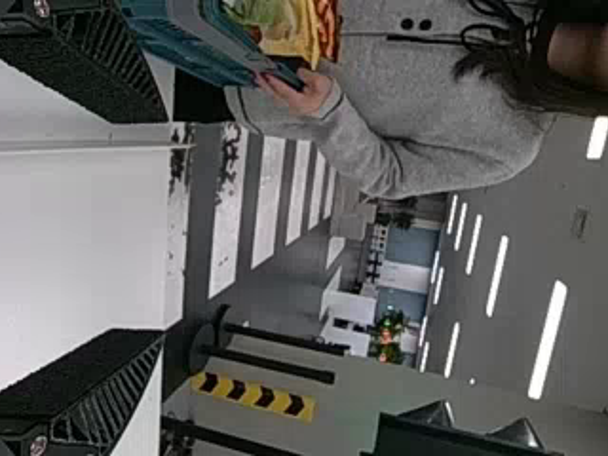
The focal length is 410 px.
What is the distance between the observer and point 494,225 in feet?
22.969

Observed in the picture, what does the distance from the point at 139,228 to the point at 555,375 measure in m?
4.129

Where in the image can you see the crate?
(213, 48)

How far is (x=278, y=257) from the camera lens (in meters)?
4.086

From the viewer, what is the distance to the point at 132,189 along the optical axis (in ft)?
1.913

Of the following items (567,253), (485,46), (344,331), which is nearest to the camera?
(485,46)

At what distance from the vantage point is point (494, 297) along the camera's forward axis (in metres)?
6.167

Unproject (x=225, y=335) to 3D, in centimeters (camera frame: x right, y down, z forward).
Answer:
(-57.3, 78.2, 301.1)

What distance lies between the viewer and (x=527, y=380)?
428.4 cm

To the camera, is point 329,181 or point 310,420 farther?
point 329,181

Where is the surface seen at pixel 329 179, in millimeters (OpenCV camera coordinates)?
(377, -712, 6057)

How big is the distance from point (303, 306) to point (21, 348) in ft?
17.448

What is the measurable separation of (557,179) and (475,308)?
347.3 centimetres

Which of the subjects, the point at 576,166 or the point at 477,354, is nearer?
the point at 576,166

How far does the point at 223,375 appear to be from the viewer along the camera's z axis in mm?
2698

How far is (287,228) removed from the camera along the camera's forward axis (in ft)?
13.991

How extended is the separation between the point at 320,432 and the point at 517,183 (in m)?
5.032

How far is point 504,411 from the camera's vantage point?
8.696 feet
